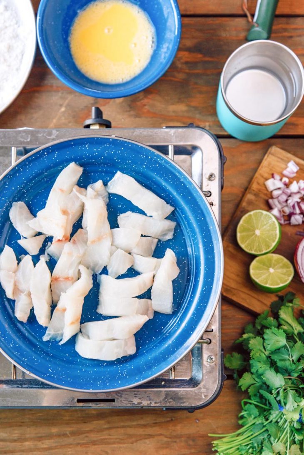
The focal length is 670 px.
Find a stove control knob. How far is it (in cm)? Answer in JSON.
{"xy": [97, 119], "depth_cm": 78.5}
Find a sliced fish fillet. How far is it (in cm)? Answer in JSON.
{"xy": [68, 264], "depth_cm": 77.6}
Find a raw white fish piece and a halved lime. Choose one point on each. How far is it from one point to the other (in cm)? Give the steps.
Raw white fish piece: at (96, 235), depth: about 78.0 cm
Halved lime: at (258, 232), depth: about 85.8 cm
Gap across the image: about 19.9 cm
Depth gap = 85.8 - 78.0 = 7.8 cm
Total distance = sqrt(gap across the image^2 + depth gap^2) = sqrt(19.9^2 + 7.8^2) = 21.4 cm
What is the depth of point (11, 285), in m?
0.77
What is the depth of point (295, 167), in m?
0.89
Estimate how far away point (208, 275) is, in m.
0.79
